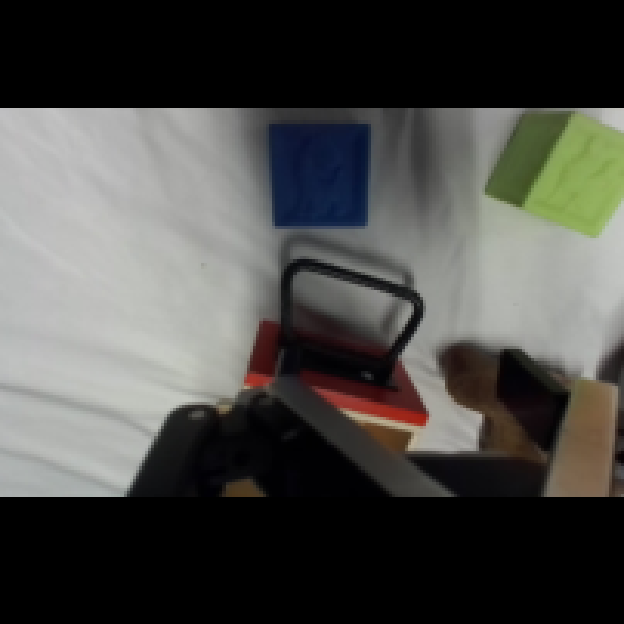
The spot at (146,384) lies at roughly 325 mm from the camera.
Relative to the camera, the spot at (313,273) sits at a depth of 285 mm.
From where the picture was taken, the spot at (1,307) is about 296 mm away.
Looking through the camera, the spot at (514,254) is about 279 mm away.
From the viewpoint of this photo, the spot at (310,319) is 300 mm away.
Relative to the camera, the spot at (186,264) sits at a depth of 282 mm.
